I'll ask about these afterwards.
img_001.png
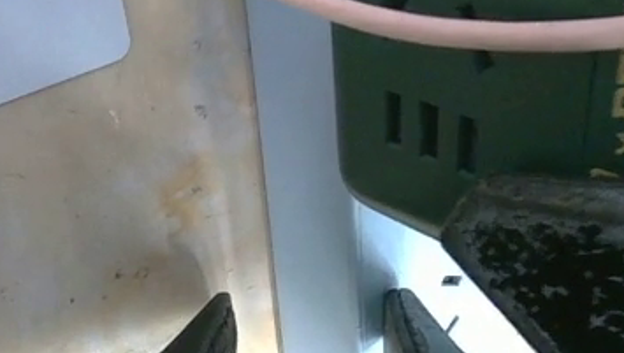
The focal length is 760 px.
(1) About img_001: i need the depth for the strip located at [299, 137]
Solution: Around 137 mm.
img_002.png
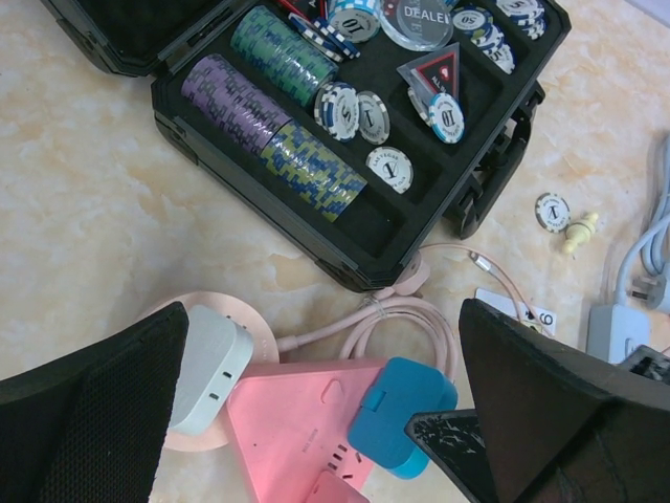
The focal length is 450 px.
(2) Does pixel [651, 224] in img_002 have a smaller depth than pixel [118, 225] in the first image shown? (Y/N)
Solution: N.
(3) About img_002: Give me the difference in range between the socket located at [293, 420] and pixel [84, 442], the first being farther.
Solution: Around 194 mm.
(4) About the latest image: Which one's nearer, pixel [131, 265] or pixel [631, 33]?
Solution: Pixel [131, 265].
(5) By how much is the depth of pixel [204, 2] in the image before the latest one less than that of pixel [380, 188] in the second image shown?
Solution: 192 mm.
